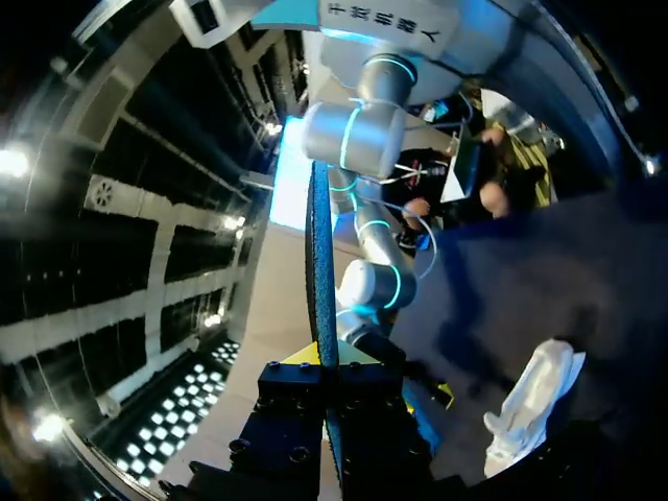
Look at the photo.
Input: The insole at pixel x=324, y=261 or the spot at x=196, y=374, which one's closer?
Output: The insole at pixel x=324, y=261.
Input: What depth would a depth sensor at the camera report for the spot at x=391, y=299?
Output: Around 0.45 m.
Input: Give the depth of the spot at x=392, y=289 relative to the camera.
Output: Around 0.45 m.
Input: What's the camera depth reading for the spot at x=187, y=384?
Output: Around 4.01 m.
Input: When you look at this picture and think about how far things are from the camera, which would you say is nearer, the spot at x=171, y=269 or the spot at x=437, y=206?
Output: The spot at x=437, y=206.
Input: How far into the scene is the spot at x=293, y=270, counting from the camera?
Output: Around 2.42 m.
